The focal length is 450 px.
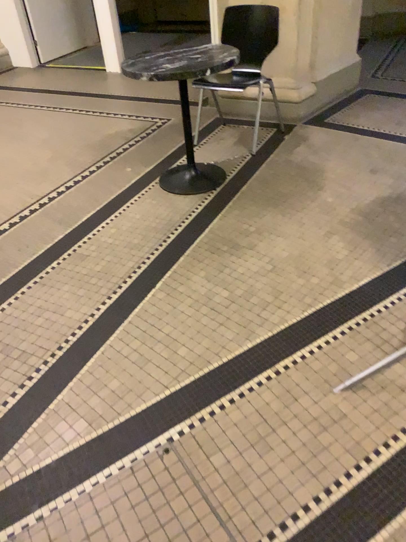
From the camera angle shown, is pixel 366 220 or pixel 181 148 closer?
pixel 366 220

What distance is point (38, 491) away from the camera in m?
1.30

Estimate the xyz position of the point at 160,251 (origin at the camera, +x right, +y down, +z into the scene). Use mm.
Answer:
(-206, -66, 2232)

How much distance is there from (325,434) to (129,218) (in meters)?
1.60

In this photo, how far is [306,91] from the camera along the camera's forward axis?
3525mm

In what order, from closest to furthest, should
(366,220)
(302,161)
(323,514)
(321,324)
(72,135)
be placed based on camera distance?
(323,514) → (321,324) → (366,220) → (302,161) → (72,135)

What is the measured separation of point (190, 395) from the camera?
1529mm

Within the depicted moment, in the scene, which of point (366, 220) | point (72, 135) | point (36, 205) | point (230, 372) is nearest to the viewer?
point (230, 372)

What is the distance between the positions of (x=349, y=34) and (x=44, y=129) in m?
2.70

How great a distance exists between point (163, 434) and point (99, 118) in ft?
10.7

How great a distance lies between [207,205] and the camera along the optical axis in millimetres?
2572

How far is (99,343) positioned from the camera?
1.76m

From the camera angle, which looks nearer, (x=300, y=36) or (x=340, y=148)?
(x=340, y=148)

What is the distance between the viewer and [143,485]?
1296 millimetres

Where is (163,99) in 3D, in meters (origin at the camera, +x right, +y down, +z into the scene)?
(-0.37, -1.58, 4.27)

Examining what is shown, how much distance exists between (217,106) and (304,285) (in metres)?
2.38

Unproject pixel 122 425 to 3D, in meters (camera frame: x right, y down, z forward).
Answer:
(-0.26, 0.52, 1.46)

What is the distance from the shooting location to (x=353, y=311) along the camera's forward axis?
5.89ft

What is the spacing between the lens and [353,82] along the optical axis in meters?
4.00

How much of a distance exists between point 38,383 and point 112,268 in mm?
686

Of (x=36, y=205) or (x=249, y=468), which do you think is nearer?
(x=249, y=468)

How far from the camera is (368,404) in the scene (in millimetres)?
1449

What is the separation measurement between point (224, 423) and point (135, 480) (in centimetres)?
32
